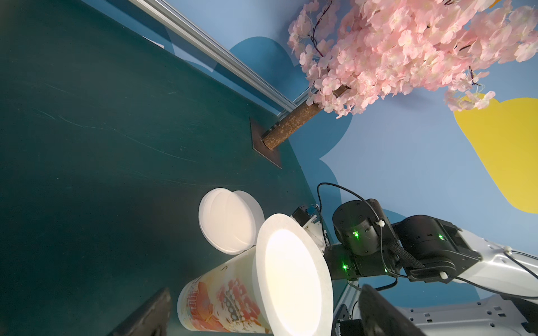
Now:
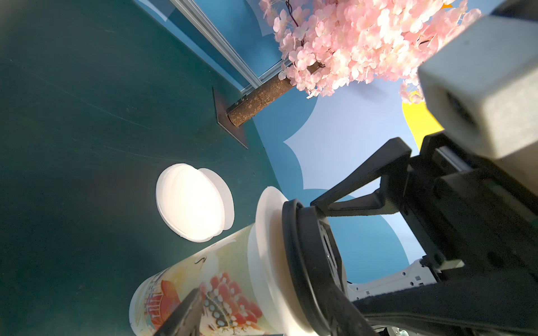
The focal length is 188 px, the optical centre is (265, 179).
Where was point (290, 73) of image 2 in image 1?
[317, 99]
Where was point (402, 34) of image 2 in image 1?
[433, 46]
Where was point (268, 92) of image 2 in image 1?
[297, 117]
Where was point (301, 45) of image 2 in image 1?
[326, 73]
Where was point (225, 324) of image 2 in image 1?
[237, 318]
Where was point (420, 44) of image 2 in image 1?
[460, 50]
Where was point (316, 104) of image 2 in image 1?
[351, 120]
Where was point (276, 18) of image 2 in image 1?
[302, 53]
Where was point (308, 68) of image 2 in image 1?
[334, 92]
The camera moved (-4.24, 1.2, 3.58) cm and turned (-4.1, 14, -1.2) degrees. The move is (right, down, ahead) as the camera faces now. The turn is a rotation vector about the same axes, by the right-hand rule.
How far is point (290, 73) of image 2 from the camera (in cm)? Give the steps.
Same point in image 1: (317, 99)
Lens distortion: small, but non-square pixels can throw off triangulation
Estimated depth: about 45.3 cm
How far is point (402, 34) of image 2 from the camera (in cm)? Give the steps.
Same point in image 1: (433, 46)
Lens distortion: small, but non-square pixels can throw off triangulation
Estimated depth: about 39.6 cm
